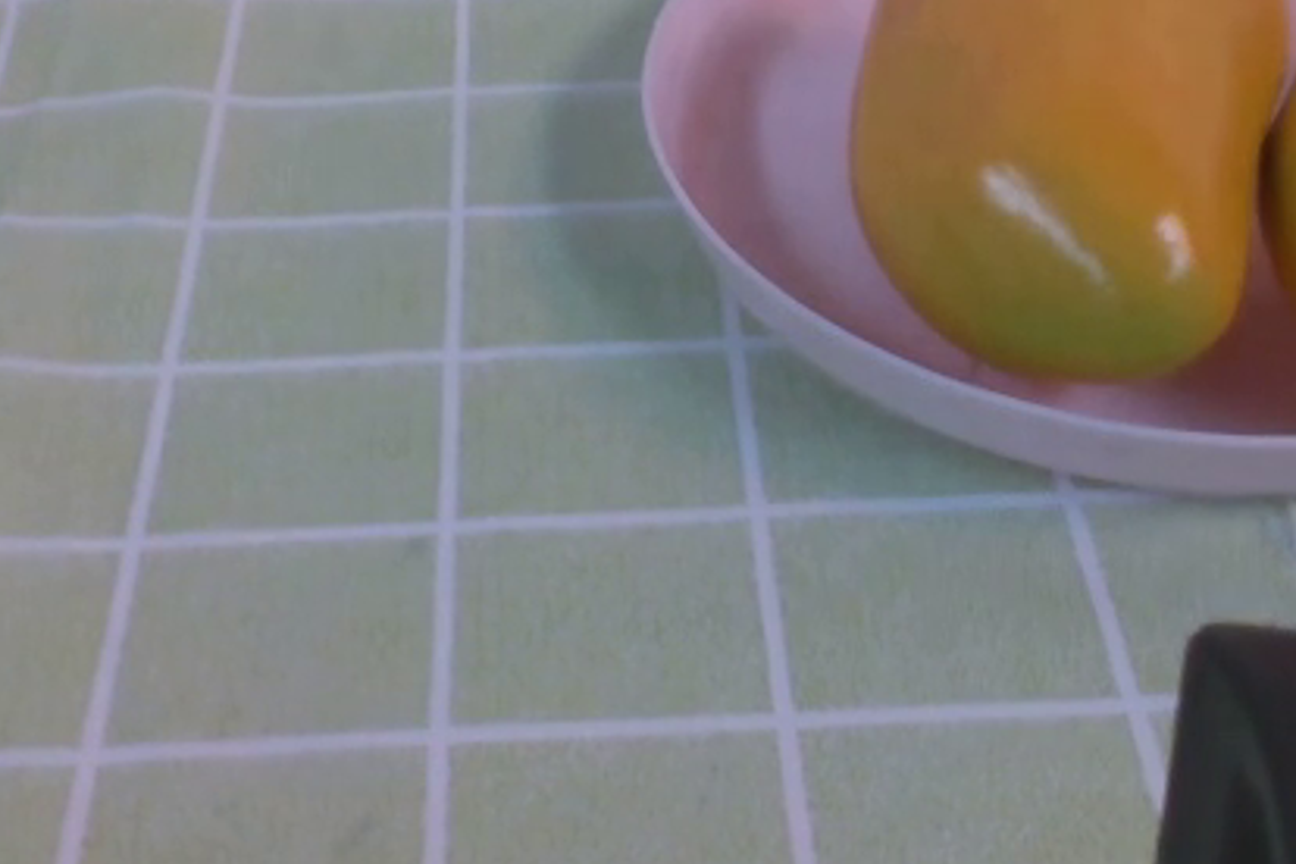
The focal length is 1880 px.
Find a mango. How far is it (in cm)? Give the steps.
Pixel: (1075, 36)
Endpoints: (862, 61), (1262, 137)
Size in pixels = √((1262 − 862)² + (137 − 61)²) = 407 px
Real size ≈ 6.2 cm
Distance = focal length × real size ÷ size in pixels = 1880 × 6.2 ÷ 407 = 28.6 cm
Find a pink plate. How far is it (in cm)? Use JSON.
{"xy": [756, 42], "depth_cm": 37.7}
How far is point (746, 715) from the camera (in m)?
0.261
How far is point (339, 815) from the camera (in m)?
0.252
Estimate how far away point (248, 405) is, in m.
0.313
